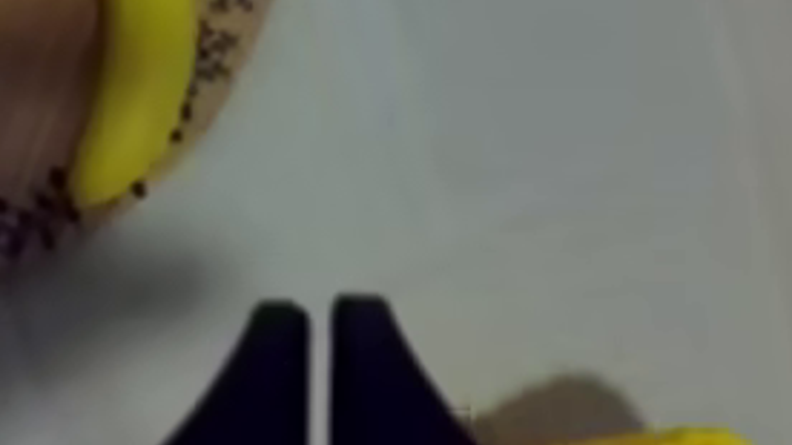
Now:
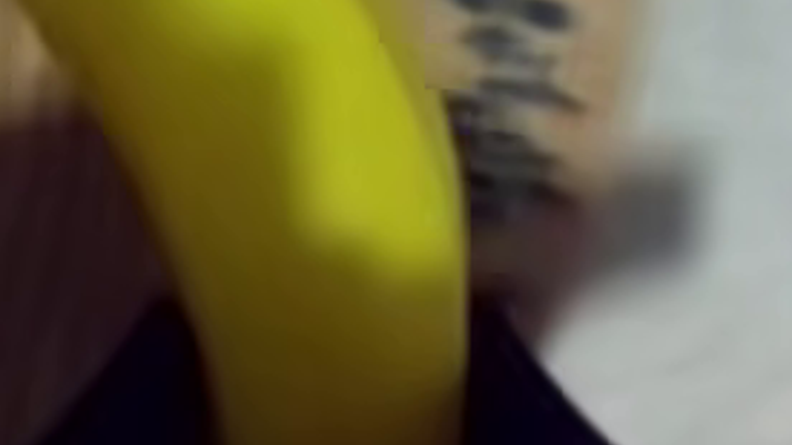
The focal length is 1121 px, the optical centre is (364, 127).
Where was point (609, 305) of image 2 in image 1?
[278, 83]
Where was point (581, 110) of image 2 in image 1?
out of view
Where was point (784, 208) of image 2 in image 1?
[363, 60]
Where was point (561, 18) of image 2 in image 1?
out of view
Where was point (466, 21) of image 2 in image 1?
out of view
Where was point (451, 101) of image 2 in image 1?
out of view
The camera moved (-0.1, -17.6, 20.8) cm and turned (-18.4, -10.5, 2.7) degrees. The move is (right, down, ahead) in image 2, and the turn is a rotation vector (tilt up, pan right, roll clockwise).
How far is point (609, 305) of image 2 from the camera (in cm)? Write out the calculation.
In image 1: (278, 83)
Lens distortion: small
With the camera's turn undone = (278, 83) rotated by (18.4, 10.5, -2.7) degrees = (476, -298)
Shift in y = -298 - 305 = -603 px
Pixels from centre = -298 - 127 = -425 px
Depth = (focal length · move down - pixels from centre · move ahead) / shift = (1121 · (-17.6) - (-425) · 20.8) / (-603) = (-19729.6 - (-8840)) / (-603) = -10889.6 / (-603) = 18.1 cm
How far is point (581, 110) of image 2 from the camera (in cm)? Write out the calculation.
In image 1: out of view, so can't triangulate
Depth by eye ≈ 15.3 cm
